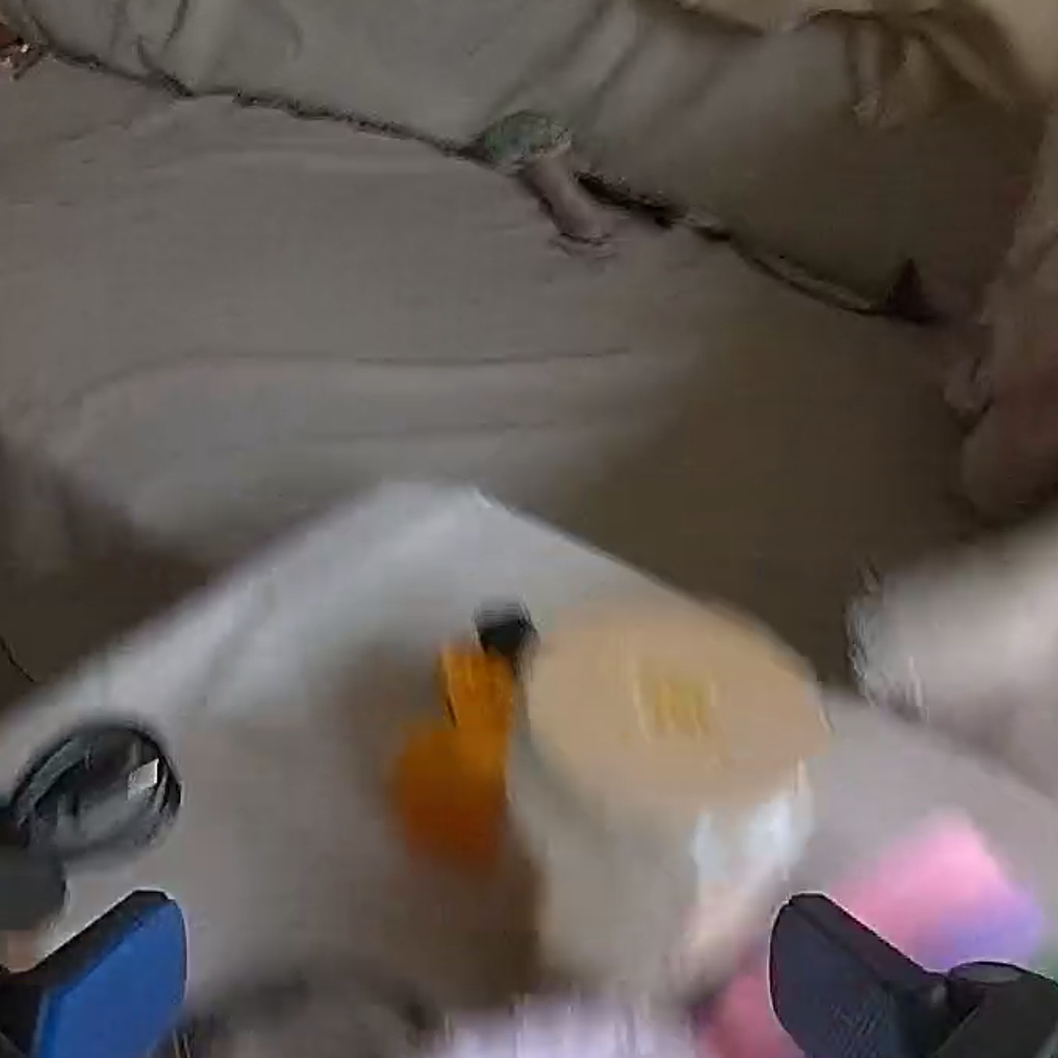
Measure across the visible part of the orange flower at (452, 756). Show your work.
True span ≈ 6.7 cm
Opposite edges: (437, 859), (471, 641)
Span in pixels = √((471 - 437)² + (859 - 641)²) = 221 px
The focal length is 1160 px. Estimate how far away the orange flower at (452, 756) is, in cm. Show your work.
Depth = focal length · true span / span in pixels = 1160 · 6.7 / 221 = 35.2 cm
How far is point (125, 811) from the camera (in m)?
0.249
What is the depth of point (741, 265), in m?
0.901
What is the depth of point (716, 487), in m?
0.639
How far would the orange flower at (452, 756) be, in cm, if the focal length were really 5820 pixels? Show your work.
Depth = focal length · true span / span in pixels = 5820 · 6.7 / 221 = 176.4 cm
